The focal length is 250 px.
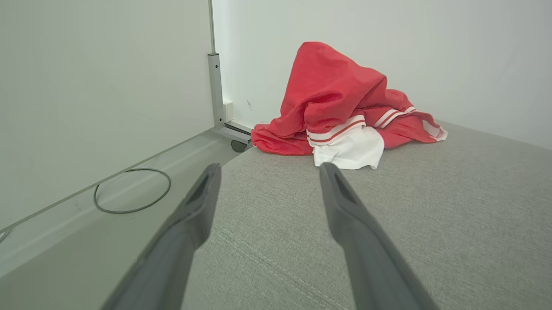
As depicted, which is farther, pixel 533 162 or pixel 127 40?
pixel 127 40

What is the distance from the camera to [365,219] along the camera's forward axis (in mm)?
77

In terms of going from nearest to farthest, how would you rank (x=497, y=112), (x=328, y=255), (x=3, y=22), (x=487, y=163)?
(x=328, y=255)
(x=487, y=163)
(x=3, y=22)
(x=497, y=112)

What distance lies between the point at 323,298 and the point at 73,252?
700 millimetres

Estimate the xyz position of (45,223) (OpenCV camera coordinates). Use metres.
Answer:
(-0.654, 0.193, 0.634)

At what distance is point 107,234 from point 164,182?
0.26 metres

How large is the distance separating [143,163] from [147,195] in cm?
14.5

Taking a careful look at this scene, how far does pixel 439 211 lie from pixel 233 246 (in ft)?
0.77

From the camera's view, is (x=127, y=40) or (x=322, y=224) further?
(x=127, y=40)

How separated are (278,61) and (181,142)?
46.9cm

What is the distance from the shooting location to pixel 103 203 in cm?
75.3

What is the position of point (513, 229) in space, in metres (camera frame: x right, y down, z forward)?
(0.252, 0.079, 0.251)

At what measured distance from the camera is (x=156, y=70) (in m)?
0.76

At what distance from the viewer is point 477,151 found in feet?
1.26

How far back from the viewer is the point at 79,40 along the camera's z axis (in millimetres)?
560

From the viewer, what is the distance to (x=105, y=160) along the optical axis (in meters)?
0.69

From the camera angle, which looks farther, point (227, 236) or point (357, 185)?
point (357, 185)

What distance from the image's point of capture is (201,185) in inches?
3.63

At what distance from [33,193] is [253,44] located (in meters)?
0.81

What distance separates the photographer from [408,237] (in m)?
0.25

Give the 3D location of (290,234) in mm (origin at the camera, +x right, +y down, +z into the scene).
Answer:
(16, 87, 265)

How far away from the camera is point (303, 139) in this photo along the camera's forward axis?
0.37 meters

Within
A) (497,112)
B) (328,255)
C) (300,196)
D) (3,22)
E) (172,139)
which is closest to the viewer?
(328,255)
